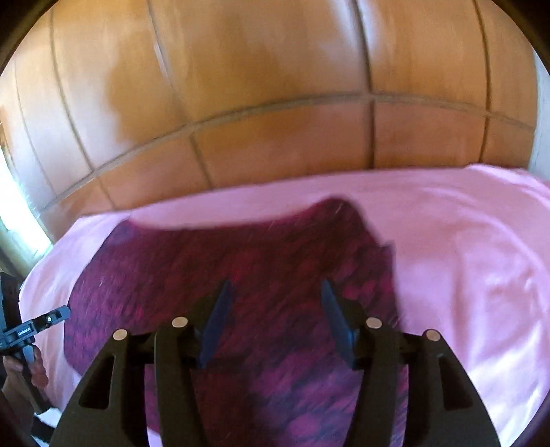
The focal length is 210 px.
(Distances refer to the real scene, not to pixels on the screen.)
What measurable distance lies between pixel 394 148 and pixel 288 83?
267mm

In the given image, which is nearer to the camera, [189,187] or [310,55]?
[310,55]

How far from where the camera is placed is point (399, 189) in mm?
344

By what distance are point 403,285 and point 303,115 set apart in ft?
1.135

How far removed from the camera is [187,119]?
14.93 inches

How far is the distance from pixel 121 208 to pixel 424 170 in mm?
859

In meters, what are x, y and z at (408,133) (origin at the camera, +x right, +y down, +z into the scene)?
(0.299, -0.217, 0.362)

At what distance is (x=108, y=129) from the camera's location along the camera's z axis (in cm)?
37.6

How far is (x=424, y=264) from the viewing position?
0.676 feet

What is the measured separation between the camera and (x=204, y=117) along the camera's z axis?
1.239ft

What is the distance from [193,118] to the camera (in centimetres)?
37.8

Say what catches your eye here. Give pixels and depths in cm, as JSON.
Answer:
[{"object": "glossy wooden panelled wall", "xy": [275, 86], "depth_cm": 33.1}]

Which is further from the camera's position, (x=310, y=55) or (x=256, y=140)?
(x=256, y=140)

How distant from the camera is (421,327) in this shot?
0.496 feet

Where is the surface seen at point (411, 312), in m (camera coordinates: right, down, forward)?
(0.136, 0.080, 0.167)

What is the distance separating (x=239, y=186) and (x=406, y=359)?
0.454 m

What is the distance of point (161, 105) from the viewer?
352 mm
